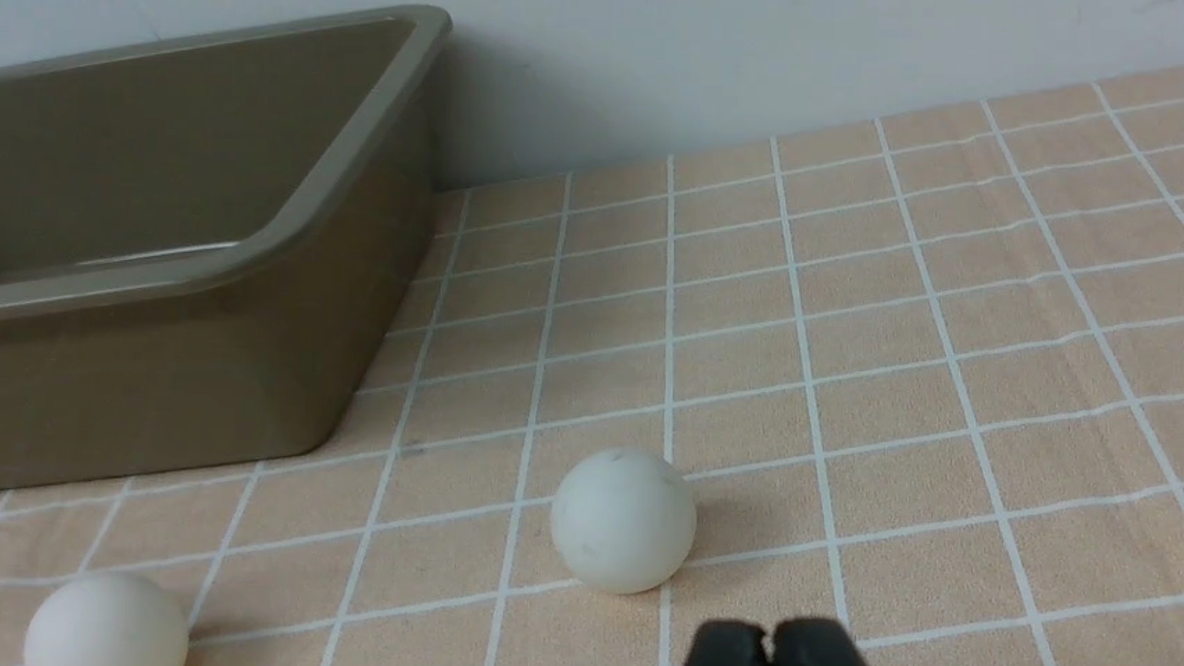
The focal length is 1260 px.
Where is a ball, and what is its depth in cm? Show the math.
Pixel: (623, 504)
Endpoints: (551, 521), (695, 521)
Size in the image = 695 - 551 = 144 px
Real size: about 3.9 cm
Depth = focal length * real size / size in the image = 1260 * 3.9 / 144 = 34.1 cm
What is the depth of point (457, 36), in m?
0.567
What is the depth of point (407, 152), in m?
0.496
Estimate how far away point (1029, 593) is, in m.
0.327
